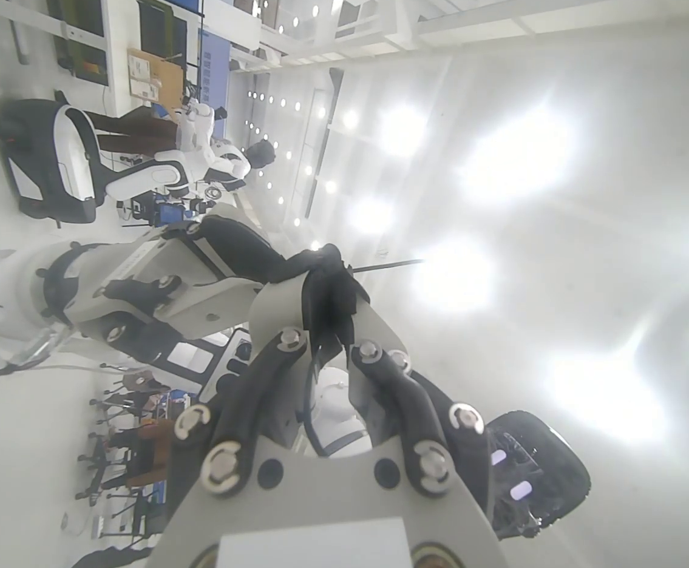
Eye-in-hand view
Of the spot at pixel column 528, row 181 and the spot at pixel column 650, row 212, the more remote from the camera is the spot at pixel column 528, row 181.
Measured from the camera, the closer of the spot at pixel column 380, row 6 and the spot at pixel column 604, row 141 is the spot at pixel column 604, row 141.
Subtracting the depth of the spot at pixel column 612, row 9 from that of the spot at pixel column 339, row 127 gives 3.17 meters.
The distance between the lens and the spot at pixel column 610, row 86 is 4.17 meters.
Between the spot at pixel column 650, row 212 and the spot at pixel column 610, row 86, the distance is 2.05 meters.
